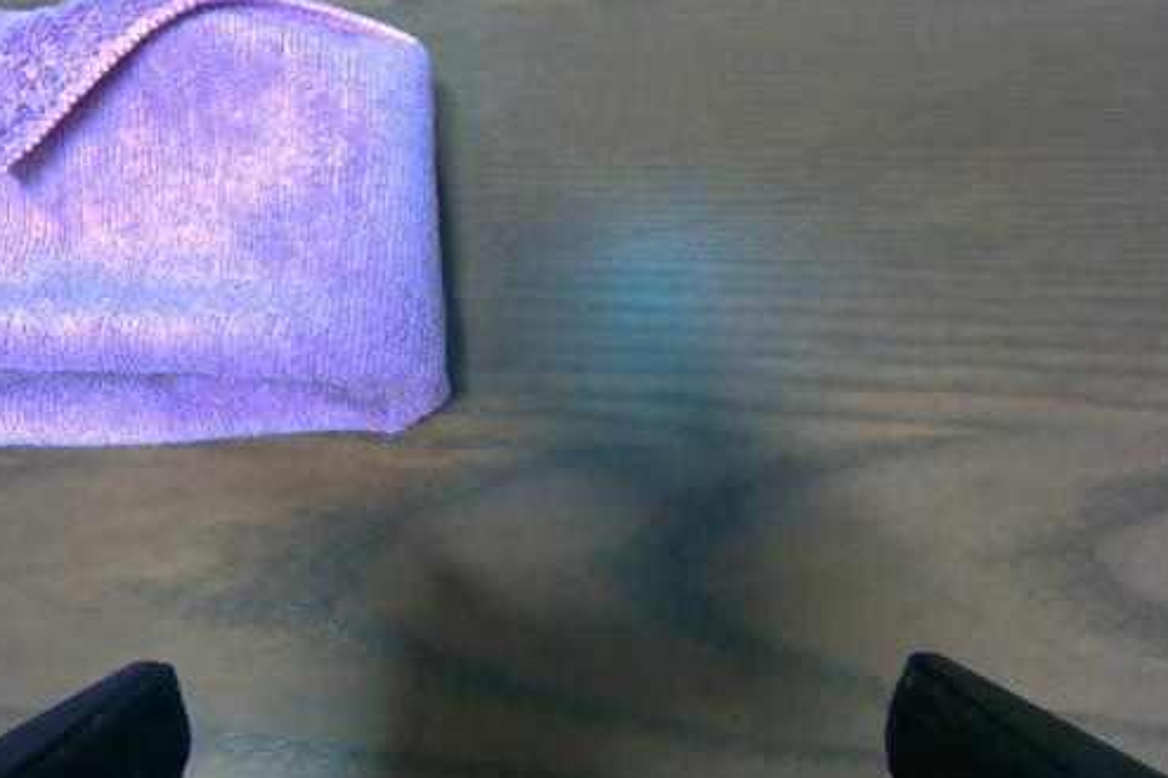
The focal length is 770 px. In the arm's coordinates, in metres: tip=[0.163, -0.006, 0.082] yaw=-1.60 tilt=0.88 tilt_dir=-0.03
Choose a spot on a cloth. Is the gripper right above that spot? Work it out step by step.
Cloth: at (152, 280)
Spot straight below the gripper: (516, 728)
Offset right in the picture ≈ -0.097 m
Offset up in the picture ≈ 0.107 m
Picture right, in the arm's axes = (cos(yaw), sin(yaw)) = (cos(-1.60), sin(-1.60)) = (-0.029, -1.000)
Picture up, in the arm's axes = (-sin(yaw), cos(yaw)) = (1.000, -0.029)
Move = offset right × picture right + offset up × picture up = -0.097 × (-0.029, -1.000) + 0.107 × (1.000, -0.029) = (0.110, 0.094) m
Goal = tip + move = (0.163, -0.006) + (0.110, 0.094) = (0.273, 0.088) m
Length of the move = √(0.110² + 0.094²) = 0.145 m
Lined up (within 0.02 m)? 0.145 ≥ 0.02, so no
